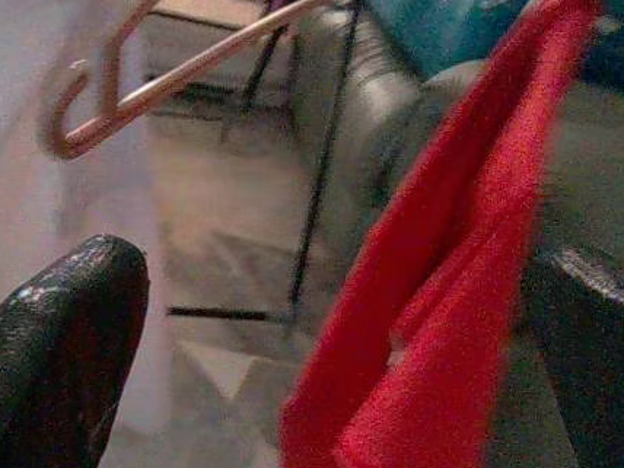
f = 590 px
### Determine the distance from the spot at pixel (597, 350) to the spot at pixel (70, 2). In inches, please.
It's about 13.4 in.

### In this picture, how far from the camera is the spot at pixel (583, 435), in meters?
0.086 m or so.

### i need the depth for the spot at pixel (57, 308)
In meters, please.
Depth: 0.069 m.

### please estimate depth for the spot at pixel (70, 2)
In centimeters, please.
About 33.1 cm.

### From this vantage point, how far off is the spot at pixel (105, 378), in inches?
Its depth is about 3.2 in.

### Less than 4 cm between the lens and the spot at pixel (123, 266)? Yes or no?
No

